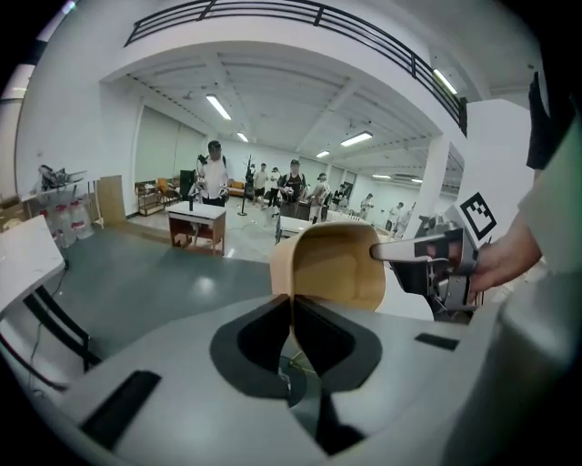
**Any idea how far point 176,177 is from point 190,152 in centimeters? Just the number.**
109

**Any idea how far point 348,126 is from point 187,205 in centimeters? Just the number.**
359

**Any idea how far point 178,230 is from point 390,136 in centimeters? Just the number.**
431

